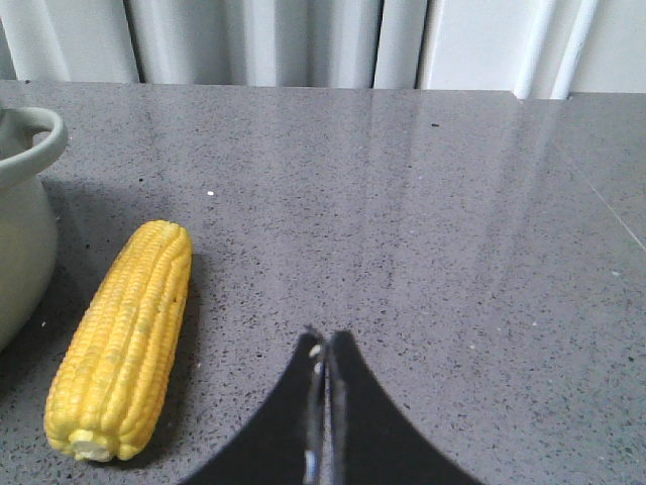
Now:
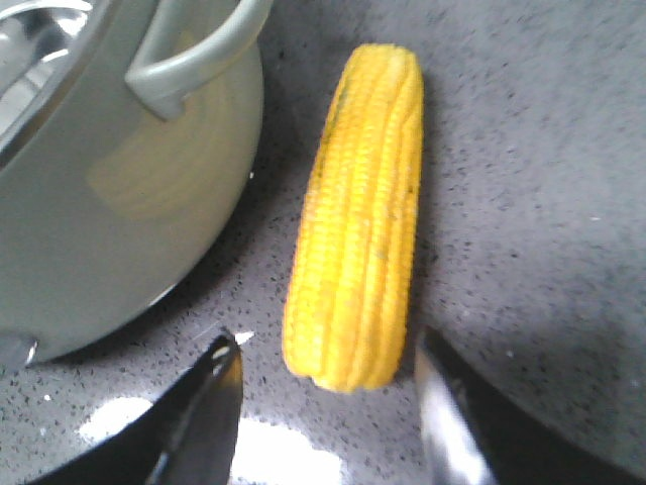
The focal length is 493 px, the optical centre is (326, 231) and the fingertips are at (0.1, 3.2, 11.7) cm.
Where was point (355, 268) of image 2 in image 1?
[120, 337]
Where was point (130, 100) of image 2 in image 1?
out of view
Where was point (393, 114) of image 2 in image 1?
[164, 253]
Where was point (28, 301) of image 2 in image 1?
out of view
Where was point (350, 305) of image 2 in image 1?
[111, 359]
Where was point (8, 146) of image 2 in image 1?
out of view
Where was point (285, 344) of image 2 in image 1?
[47, 407]
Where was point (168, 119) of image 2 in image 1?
out of view
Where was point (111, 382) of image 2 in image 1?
out of view
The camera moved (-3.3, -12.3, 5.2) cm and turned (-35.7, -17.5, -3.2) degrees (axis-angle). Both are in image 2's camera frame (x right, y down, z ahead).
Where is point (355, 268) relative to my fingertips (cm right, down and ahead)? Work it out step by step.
In image 1: (120, 337)
Lens distortion: small
Without the rotation = (120, 337) rotated by (35.7, 17.5, 3.2) degrees = (281, 10)
Shift in y = 10 - 268 = -258 px
Pixels from centre = 10 - 231 = -221 px
Depth = (focal length * move down - pixels from centre * move ahead) / shift = (493 * (-12.3) - (-221) * 5.2) / (-258) = (-6063.9 - (-1149.2)) / (-258) = -4914.7 / (-258) = 19.0 cm
Right of the camera = (x - centre x) * depth / focal length = (355 - 326) * 19.0 / 493 = 1.1 cm
Down from the camera = (y - centre y) * depth / focal length = (268 - 231) * 19.0 / 493 = 1.4 cm
From the fingertips = (right, down, depth) - fingertips = (1.1, 1.4, 19.0) - (0.1, 3.2, 11.7) = (1.0, -1.8, 7.3) cm
If I closed now, would that point be between the fingertips? no
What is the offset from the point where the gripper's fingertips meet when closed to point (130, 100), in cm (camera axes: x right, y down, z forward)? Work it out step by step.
In image 1: out of view, so can't triangulate
Depth by eye ~ 14.9 cm
Right of the camera = (x - centre x) * depth / focal length = (130 - 326) * 14.9 / 493 = -5.9 cm
Down from the camera = (y - centre y) * depth / focal length = (100 - 231) * 14.9 / 493 = -4.0 cm
From the fingertips = (right, down, depth) - fingertips = (-5.9, -4.0, 14.9) - (0.1, 3.2, 11.7) = (-6.0, -7.2, 3.2) cm
If I closed now, would that point be between the fingertips? no
